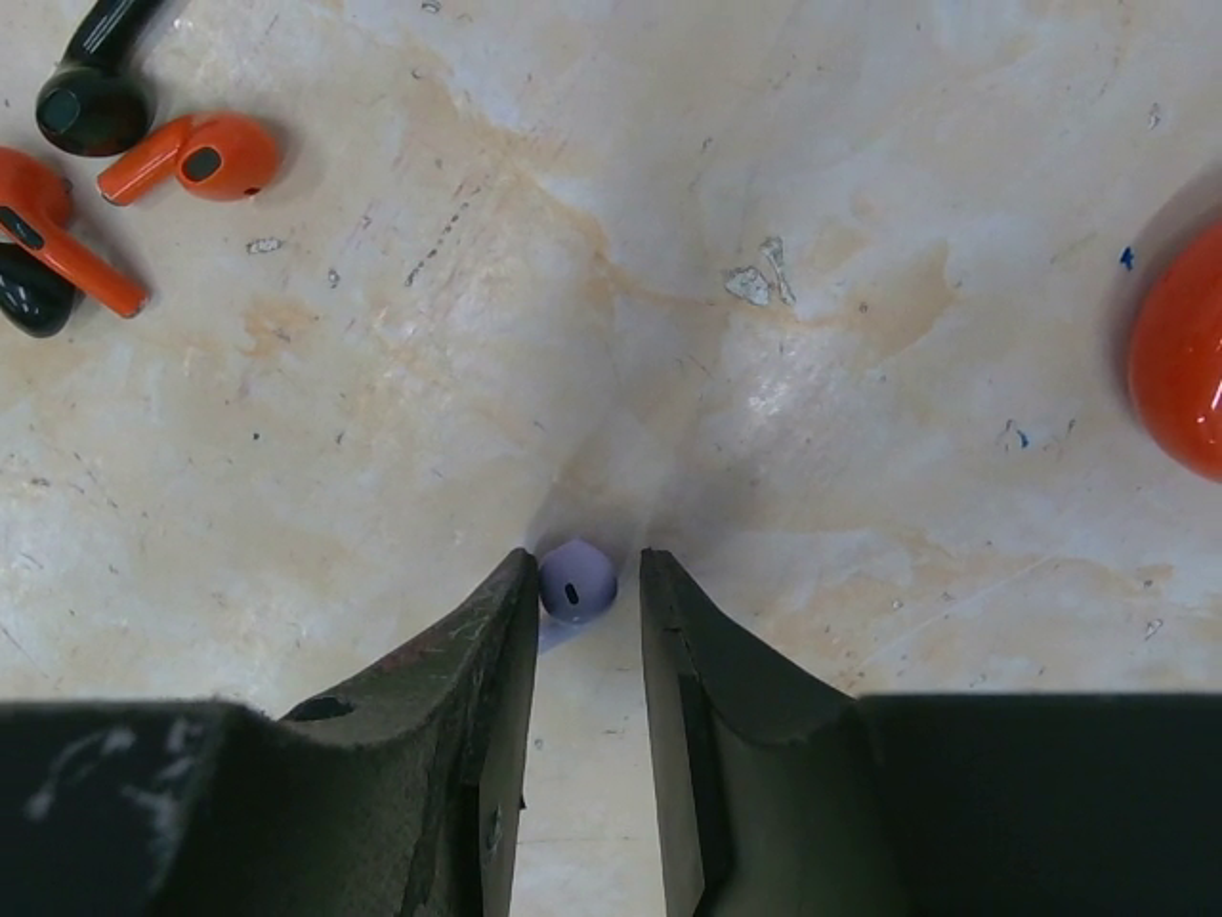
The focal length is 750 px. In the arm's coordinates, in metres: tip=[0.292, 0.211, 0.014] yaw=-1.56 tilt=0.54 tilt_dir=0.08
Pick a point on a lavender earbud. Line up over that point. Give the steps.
Lavender earbud: pixel (579, 587)
Spot straight below the gripper: (592, 566)
Offset right in the picture ≈ -0.002 m
Offset up in the picture ≈ -0.004 m
Picture right, in the arm's axes = (cos(yaw), sin(yaw)) = (cos(-1.56), sin(-1.56)) = (0.011, -1.000)
Picture up, in the arm's axes = (-sin(yaw), cos(yaw)) = (1.000, 0.011)
Move = offset right × picture right + offset up × picture up = -0.002 × (0.011, -1.000) + (-0.004) × (1.000, 0.011) = (-0.004, 0.002) m
New position = tip + move = (0.292, 0.211) + (-0.004, 0.002) = (0.288, 0.213) m
Length of the move = √((-0.004)² + 0.002²) = 0.004 m
Already lined up (within 0.02 m)? 0.004 < 0.02, so yes
